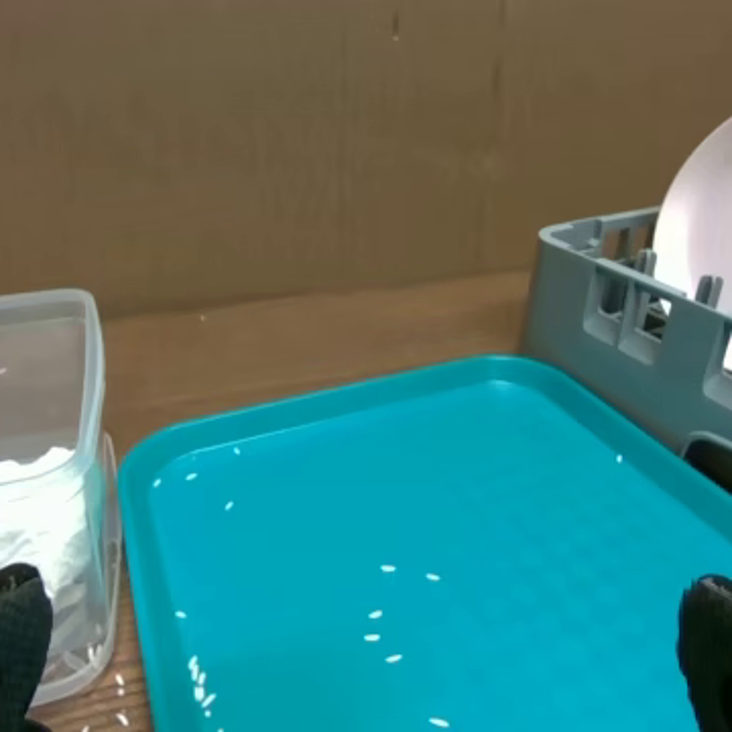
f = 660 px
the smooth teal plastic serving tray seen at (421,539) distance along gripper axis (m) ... 0.197
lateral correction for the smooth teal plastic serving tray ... right
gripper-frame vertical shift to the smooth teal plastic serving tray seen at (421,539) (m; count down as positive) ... 0.158
